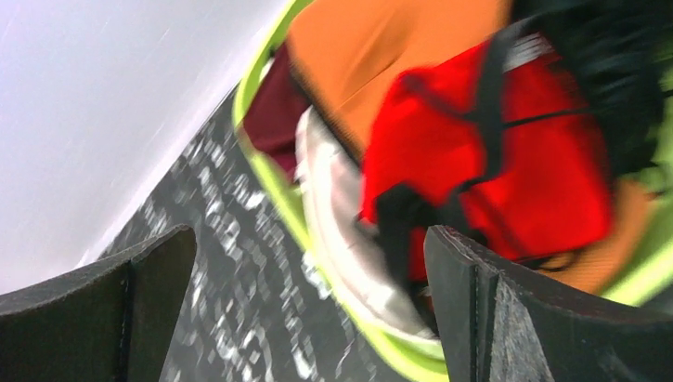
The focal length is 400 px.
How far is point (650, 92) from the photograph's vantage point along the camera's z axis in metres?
0.226

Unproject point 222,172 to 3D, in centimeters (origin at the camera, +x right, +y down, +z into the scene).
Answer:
(-14.8, -2.4, 51.8)

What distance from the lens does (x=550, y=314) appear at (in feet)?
0.228

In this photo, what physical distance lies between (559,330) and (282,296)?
0.362 meters

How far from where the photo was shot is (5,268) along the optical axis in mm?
635

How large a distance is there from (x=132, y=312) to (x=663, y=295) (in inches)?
10.95

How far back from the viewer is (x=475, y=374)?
103mm

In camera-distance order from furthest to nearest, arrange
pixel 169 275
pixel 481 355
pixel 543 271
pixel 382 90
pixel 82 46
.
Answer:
1. pixel 82 46
2. pixel 382 90
3. pixel 543 271
4. pixel 169 275
5. pixel 481 355

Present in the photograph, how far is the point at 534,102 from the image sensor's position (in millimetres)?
193

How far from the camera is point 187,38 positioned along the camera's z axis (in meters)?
0.503

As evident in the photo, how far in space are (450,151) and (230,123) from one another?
1.257 feet

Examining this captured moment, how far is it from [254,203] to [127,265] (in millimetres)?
371

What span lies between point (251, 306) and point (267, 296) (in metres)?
0.027

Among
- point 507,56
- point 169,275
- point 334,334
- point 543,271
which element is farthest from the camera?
point 334,334

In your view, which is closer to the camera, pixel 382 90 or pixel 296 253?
pixel 382 90

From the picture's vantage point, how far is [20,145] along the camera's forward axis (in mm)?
508

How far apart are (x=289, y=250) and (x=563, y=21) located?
30.4 centimetres

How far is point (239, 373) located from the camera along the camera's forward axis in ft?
1.367

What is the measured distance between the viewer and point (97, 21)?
1.466ft

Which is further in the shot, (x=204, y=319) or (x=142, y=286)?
(x=204, y=319)

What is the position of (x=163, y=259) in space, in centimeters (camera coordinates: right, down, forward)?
(-5.1, 2.0, 11.7)

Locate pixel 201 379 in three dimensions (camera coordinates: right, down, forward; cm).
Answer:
(-15.1, 21.1, 44.7)

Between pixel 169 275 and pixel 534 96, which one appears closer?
pixel 169 275
